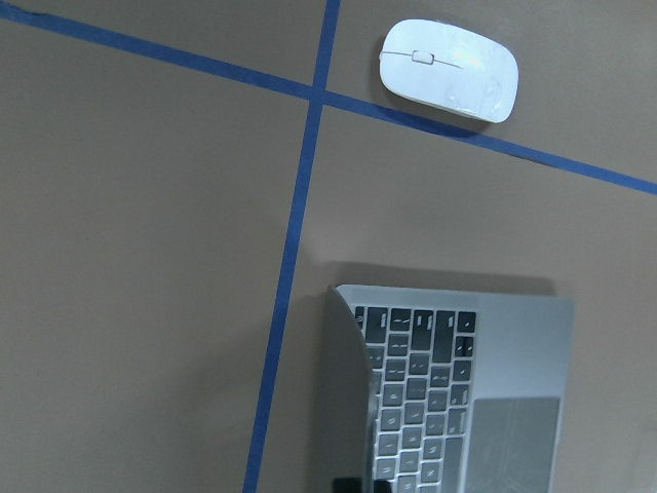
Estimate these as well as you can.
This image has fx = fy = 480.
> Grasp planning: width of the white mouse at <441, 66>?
Approx. 5.8 cm
